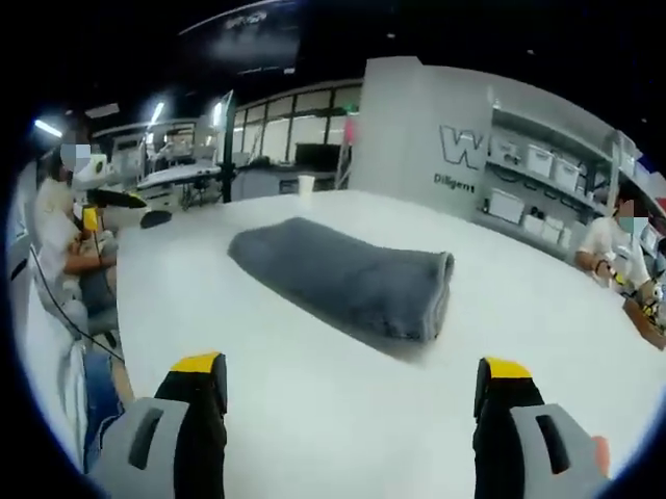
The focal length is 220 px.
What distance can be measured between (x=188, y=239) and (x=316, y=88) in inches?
160.74

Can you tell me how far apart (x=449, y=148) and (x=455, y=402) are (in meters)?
2.78

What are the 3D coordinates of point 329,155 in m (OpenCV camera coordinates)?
(-0.220, -1.657, 3.248)

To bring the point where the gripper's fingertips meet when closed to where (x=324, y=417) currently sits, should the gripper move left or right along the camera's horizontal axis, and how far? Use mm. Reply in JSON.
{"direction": "left", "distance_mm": 26}

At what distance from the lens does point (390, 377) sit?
0.17 meters

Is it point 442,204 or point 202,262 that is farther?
point 442,204

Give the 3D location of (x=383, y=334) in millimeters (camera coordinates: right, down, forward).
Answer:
(42, 78, 217)

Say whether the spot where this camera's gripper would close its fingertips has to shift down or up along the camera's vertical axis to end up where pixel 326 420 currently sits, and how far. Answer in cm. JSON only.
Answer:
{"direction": "down", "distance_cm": 6.5}

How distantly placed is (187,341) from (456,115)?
2.99 metres

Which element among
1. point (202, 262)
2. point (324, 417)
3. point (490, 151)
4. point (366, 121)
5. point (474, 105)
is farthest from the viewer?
point (366, 121)

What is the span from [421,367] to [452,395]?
0.144 ft

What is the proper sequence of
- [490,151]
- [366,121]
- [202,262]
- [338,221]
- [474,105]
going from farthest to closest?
[366,121], [474,105], [490,151], [338,221], [202,262]

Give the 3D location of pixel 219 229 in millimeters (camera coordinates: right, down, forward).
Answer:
(-287, -68, 449)

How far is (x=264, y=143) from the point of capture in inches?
169.08

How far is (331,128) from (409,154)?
1.68m

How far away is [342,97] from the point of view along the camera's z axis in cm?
302.8

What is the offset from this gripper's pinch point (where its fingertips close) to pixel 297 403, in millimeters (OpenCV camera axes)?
(-47, 57, 14)

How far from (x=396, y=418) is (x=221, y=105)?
844 mm

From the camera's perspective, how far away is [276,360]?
0.18 metres

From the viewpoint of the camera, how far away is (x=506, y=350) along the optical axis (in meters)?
0.20

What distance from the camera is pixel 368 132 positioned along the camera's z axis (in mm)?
2593

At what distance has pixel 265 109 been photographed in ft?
13.11

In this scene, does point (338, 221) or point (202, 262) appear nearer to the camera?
point (202, 262)

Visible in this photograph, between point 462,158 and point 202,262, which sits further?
point 462,158

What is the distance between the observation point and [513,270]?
17.88 inches

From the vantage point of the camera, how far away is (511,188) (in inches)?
74.98

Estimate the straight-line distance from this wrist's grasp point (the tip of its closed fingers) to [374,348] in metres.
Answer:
0.09
